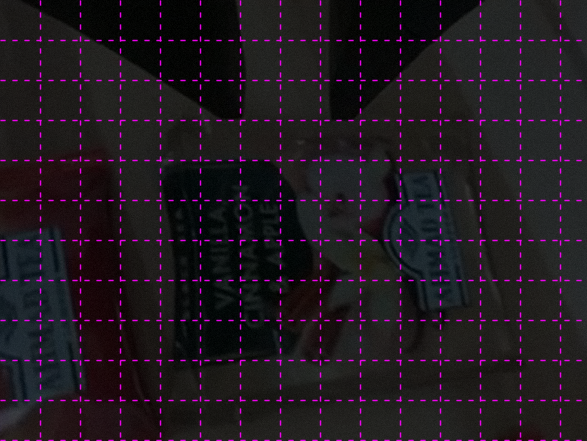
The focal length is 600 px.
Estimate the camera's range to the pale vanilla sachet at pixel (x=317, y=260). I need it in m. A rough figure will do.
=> That's 0.13 metres.
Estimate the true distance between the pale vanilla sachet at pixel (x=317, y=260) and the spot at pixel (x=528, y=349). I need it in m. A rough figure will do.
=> Somewhere around 0.06 metres.
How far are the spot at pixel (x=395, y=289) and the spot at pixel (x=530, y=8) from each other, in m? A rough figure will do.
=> About 0.10 metres, straight-line.
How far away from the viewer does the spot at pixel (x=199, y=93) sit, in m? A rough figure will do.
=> About 0.09 metres.
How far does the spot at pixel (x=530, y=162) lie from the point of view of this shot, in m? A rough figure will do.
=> The depth is 0.15 metres.
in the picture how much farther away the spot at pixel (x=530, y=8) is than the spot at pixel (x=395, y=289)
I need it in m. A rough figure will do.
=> That's about 0.04 metres.
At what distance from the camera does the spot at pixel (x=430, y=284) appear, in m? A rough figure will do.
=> Around 0.14 metres.
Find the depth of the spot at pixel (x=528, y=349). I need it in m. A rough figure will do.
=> It's 0.14 metres away.
